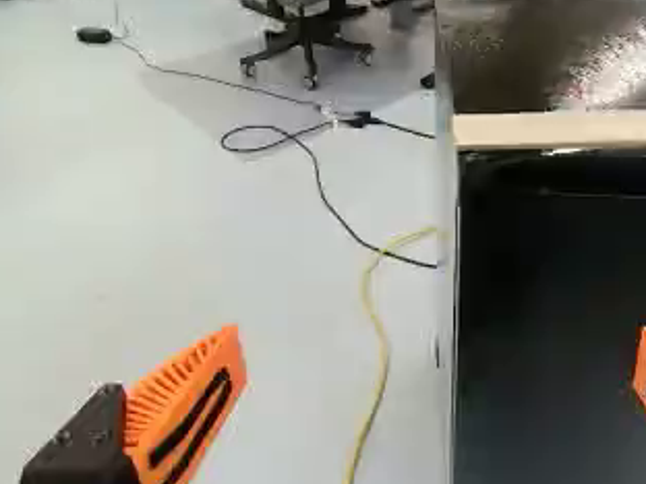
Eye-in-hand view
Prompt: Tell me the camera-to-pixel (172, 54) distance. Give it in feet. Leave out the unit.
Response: 9.2

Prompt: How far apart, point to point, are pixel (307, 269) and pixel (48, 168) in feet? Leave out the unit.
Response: 3.9

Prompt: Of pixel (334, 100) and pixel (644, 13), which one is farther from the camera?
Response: pixel (334, 100)

